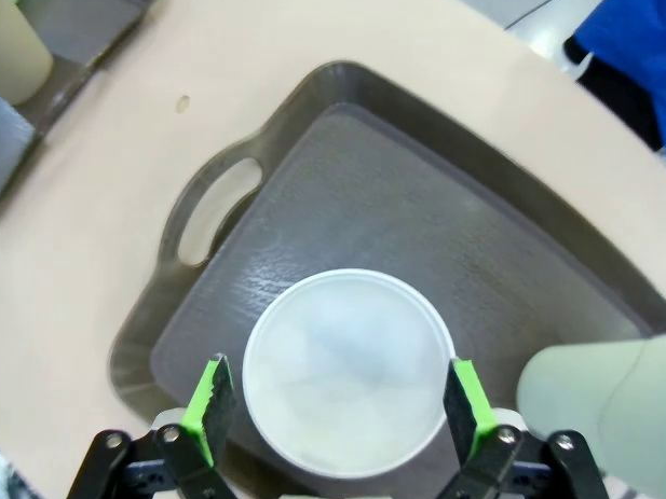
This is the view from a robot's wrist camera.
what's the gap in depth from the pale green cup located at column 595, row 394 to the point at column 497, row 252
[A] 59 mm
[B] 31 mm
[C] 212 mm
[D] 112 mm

[D] 112 mm

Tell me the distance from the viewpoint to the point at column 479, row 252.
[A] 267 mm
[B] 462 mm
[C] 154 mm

[A] 267 mm

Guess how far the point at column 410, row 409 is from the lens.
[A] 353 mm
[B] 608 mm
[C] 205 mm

[C] 205 mm

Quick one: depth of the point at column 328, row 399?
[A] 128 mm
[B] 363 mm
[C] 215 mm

[C] 215 mm

